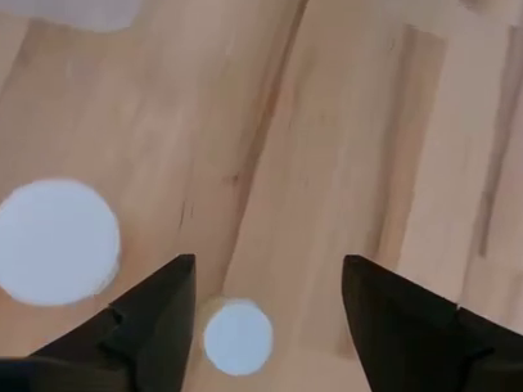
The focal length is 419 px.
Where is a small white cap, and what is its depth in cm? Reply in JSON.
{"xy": [238, 338], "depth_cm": 15.3}
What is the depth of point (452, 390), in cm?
6.2
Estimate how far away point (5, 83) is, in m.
0.212
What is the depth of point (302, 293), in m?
0.222
